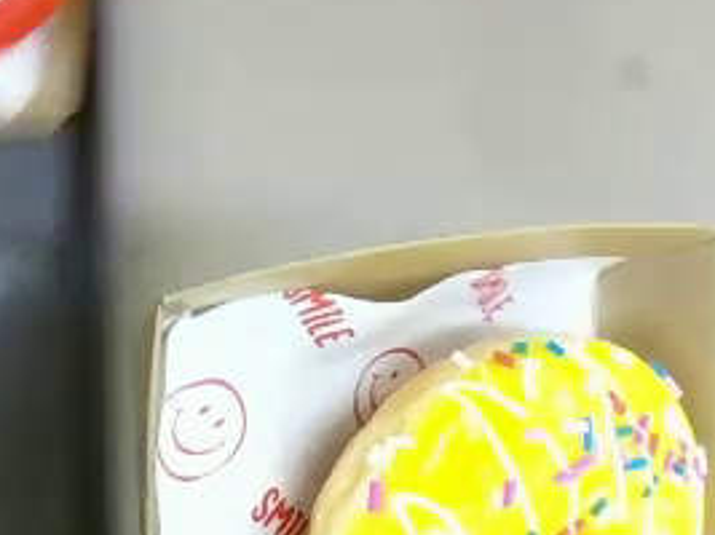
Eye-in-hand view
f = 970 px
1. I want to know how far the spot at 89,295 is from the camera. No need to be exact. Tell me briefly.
That's 385 mm.
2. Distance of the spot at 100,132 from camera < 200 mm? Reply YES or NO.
NO
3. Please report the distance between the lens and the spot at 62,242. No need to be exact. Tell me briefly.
I'd estimate 383 mm.
